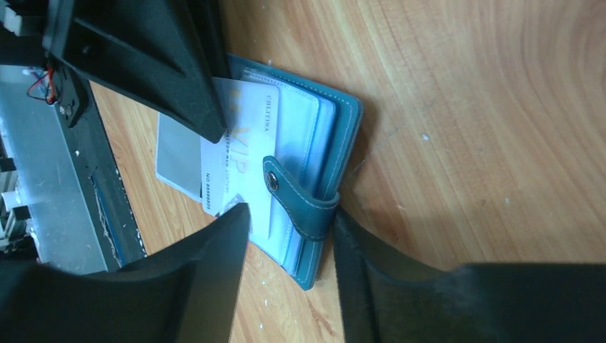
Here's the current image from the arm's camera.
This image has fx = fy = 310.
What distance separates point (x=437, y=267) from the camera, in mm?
It's 125 mm away.

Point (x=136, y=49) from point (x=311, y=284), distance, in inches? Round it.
Best guess: 5 in.

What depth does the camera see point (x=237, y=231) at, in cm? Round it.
About 12 cm from the camera.

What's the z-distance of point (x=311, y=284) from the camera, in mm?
The depth is 154 mm.

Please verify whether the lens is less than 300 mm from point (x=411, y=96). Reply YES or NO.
YES

